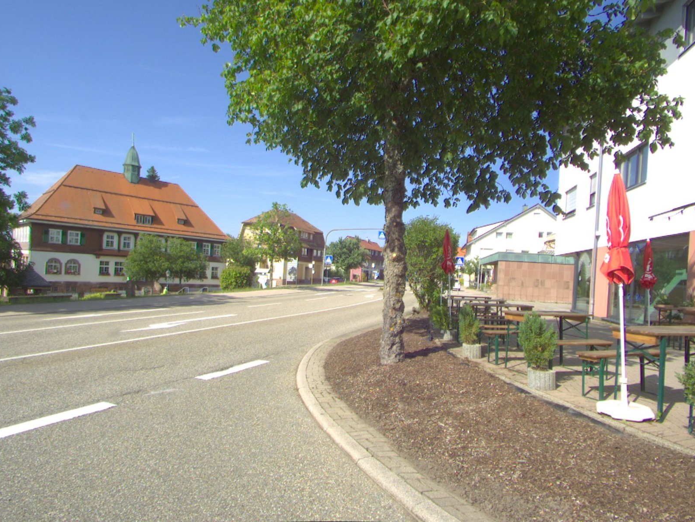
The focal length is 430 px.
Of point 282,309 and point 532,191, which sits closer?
point 532,191

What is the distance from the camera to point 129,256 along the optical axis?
168ft

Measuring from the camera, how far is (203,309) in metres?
16.0

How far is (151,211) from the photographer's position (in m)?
62.6

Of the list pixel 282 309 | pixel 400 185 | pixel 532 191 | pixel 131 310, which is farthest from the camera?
pixel 282 309

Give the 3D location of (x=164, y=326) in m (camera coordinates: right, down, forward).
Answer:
(-4.89, 1.70, 11.19)

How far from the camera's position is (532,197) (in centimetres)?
803

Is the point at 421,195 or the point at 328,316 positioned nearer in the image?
the point at 421,195

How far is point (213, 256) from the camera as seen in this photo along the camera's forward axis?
225ft

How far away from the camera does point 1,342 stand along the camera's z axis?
8.12 m

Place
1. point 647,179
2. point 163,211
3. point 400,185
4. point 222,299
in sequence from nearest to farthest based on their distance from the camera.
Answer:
point 400,185, point 647,179, point 222,299, point 163,211

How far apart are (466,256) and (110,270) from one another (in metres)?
56.3

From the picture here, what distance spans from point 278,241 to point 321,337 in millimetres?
24614

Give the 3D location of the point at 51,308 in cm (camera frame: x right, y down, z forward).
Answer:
(-1032, 157, 1438)

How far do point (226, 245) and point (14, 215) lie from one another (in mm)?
47582

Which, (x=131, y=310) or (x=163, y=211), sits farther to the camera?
(x=163, y=211)

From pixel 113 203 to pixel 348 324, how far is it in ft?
191

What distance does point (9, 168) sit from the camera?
16241 mm

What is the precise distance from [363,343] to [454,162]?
425 centimetres

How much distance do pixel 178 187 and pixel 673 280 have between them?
2713 inches

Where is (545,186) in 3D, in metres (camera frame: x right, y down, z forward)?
(3.56, -1.28, 7.87)

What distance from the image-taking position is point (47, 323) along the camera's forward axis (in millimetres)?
11060

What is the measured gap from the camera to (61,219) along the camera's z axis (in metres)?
52.7
